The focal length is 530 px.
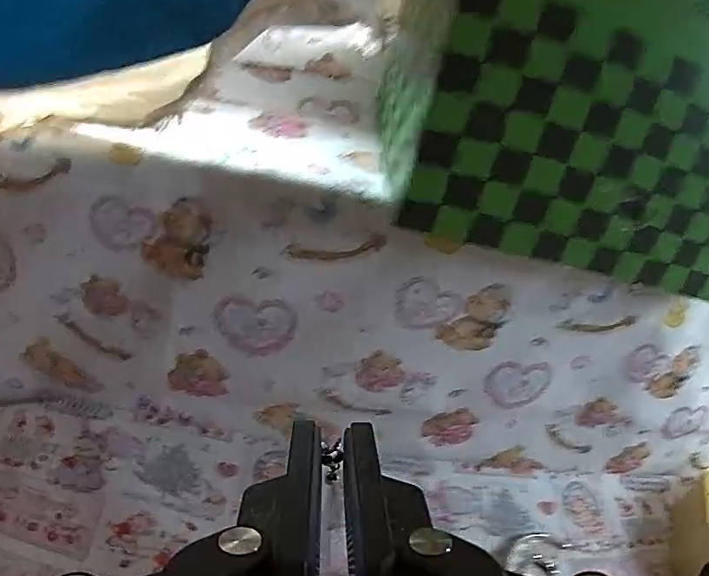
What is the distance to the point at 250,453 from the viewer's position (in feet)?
0.847

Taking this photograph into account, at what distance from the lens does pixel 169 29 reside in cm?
17.6

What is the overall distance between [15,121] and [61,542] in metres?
0.183

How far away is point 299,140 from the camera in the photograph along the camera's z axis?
0.239m

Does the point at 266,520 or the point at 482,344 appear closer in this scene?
the point at 266,520

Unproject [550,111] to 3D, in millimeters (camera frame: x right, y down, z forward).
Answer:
(65, -58, 161)

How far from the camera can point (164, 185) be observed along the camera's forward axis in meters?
0.197

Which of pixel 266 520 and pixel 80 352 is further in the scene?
pixel 80 352

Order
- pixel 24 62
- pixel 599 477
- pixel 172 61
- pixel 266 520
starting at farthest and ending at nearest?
1. pixel 599 477
2. pixel 172 61
3. pixel 24 62
4. pixel 266 520

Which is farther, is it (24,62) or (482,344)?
(482,344)

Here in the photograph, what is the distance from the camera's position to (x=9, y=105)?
0.586ft

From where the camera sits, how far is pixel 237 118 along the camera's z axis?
0.249 metres

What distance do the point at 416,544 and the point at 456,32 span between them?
0.140 meters

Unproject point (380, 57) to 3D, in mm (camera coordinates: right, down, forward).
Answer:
(16, -127, 275)

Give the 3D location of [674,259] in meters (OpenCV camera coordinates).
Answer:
(0.135, -0.013, 0.195)

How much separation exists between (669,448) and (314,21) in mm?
323

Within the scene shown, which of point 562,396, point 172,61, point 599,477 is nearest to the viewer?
point 172,61

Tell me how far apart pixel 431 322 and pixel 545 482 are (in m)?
0.136

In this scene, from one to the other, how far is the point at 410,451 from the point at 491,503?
2.11 inches

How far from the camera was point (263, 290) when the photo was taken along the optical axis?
22.2 cm

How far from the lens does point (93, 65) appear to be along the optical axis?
0.547 ft

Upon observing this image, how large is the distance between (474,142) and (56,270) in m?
0.182

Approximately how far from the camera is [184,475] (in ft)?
0.774
